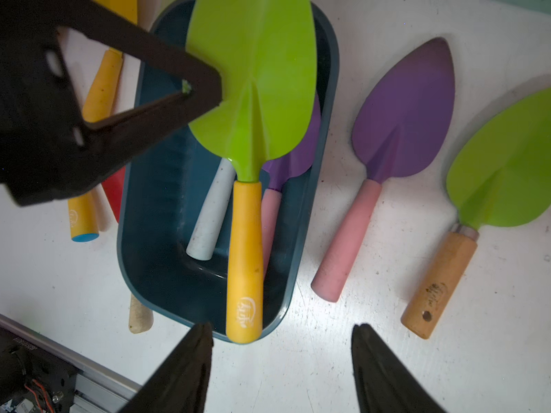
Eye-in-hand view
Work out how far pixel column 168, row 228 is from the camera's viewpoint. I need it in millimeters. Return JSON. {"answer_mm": 260}
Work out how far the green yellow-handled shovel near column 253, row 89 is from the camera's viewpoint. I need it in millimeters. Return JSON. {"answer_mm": 137}
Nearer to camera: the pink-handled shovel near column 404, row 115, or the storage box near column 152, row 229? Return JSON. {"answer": "pink-handled shovel"}
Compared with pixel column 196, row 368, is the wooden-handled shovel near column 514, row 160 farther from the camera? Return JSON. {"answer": true}
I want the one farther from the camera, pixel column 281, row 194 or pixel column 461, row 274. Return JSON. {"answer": "pixel column 281, row 194"}
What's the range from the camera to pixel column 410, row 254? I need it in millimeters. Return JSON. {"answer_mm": 203}
